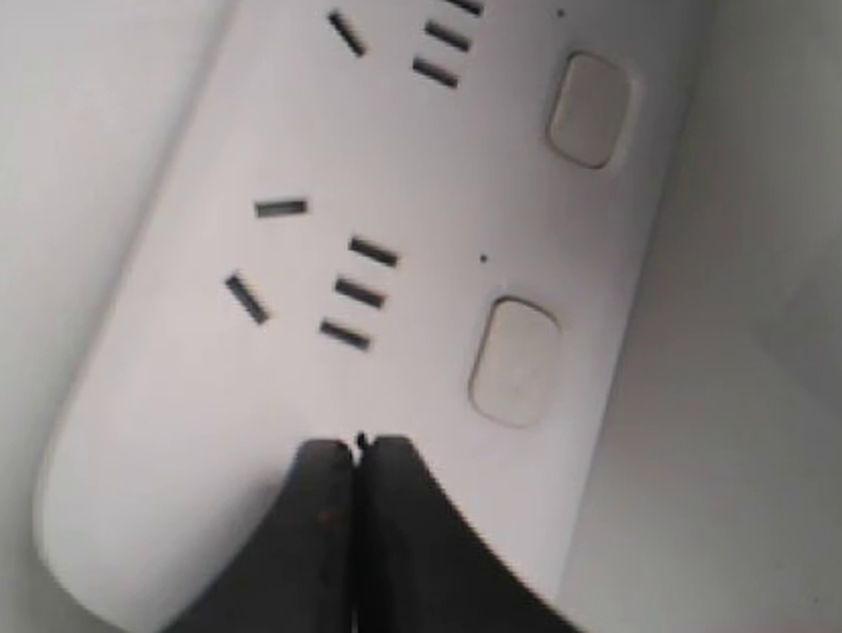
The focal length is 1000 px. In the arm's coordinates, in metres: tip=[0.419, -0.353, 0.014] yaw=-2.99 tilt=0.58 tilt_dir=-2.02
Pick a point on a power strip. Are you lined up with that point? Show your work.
Power strip: at (175, 393)
Where the gripper would land: (270, 519)
Gap right in the picture ≈ -0.019 m
Gap up in the picture ≈ 0.019 m
Picture right, in the arm's axes = (cos(yaw), sin(yaw)) = (cos(-2.99), sin(-2.99)) = (-0.989, -0.151)
Picture up, in the arm's axes = (-sin(yaw), cos(yaw)) = (0.151, -0.989)
Move = gap right × picture right + gap up × picture up = -0.019 × (-0.989, -0.151) + 0.019 × (0.151, -0.989) = (0.022, -0.016) m
New position = tip + move = (0.419, -0.353) + (0.022, -0.016) = (0.441, -0.369) m
Distance to move = √(0.022² + (-0.016)²) = 0.027 m
Lined up (within 0.02 m)? 0.027 ≥ 0.02, so no
